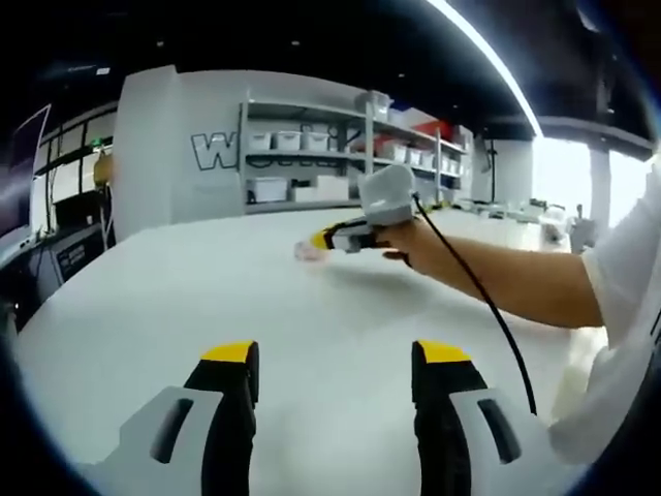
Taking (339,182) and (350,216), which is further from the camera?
(339,182)

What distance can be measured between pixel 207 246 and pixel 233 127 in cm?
253.6

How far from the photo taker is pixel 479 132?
410.8 centimetres

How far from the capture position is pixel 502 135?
368.4cm

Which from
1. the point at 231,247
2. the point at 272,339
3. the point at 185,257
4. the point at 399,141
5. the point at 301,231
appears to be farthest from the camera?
the point at 399,141

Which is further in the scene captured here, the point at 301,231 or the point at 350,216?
the point at 350,216

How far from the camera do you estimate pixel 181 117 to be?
6.038 feet

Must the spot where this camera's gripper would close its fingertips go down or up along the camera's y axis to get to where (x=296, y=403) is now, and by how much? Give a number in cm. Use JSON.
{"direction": "down", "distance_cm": 6.1}

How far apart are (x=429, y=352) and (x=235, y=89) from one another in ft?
10.720

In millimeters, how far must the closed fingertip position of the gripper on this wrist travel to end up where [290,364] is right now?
75

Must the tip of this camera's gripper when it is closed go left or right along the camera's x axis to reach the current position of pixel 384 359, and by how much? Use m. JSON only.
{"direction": "right", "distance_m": 0.047}

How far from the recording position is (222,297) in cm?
27.4

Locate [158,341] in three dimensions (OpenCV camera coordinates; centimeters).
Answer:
(-18.9, 10.0, 16.2)

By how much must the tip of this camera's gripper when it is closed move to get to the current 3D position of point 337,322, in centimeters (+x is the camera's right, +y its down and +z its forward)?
(0.6, 3.2, 10.7)

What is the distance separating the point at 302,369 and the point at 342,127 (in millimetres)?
3573

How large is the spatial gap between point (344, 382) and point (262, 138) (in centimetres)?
247.0

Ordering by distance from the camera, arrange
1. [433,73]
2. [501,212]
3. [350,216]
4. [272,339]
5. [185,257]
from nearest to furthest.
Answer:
[272,339]
[185,257]
[350,216]
[501,212]
[433,73]

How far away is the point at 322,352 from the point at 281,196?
98.10 inches

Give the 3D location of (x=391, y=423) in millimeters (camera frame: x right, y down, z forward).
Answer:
(39, 118, 109)

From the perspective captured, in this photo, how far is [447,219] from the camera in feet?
3.388

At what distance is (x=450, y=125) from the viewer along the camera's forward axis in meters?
4.311

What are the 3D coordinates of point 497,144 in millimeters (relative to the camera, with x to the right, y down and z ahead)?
(4212, -2682, 4019)

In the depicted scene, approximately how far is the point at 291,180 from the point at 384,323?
2924 millimetres

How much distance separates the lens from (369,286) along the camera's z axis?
318 mm

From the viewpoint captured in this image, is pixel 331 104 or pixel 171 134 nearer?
pixel 171 134

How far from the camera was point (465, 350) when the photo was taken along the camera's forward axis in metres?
0.170

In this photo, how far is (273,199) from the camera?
244.3 centimetres
